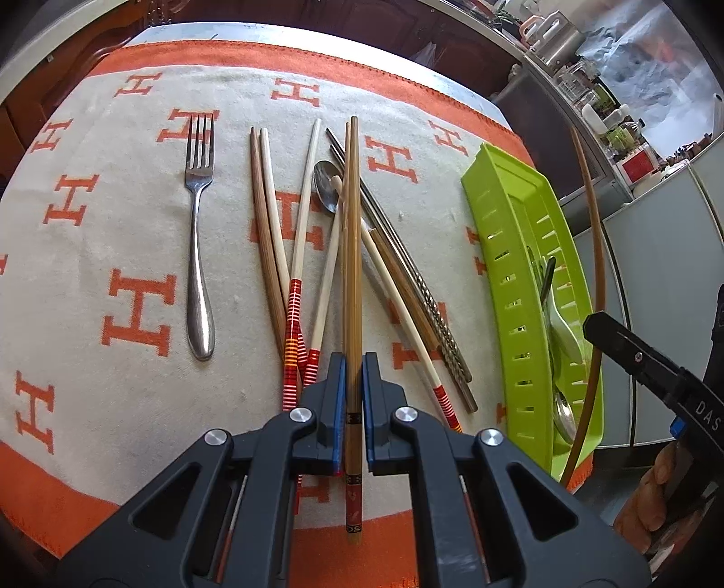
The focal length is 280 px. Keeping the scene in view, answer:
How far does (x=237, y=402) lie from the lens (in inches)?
4.97

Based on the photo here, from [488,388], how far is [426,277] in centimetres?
9.9

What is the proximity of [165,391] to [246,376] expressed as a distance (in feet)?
0.15

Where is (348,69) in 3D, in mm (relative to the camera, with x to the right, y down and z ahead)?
(-8, -264, 267)

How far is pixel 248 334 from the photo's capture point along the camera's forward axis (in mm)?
141

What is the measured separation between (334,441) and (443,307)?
0.467 feet

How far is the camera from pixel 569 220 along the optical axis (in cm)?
60.0

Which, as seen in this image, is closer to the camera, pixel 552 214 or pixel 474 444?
pixel 474 444

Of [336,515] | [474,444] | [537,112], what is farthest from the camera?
[537,112]

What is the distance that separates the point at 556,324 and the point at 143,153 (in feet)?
1.26

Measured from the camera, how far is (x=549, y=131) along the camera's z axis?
0.62 m

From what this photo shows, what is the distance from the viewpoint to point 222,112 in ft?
0.60

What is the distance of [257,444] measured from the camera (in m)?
0.06

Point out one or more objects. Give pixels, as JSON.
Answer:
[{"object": "bamboo chopstick", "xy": [351, 254]}]

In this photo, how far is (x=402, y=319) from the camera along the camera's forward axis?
168 millimetres

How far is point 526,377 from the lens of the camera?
0.17 m

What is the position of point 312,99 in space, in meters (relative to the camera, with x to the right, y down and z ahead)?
(-0.040, -0.176, 0.222)

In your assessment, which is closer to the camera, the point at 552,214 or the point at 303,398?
the point at 303,398
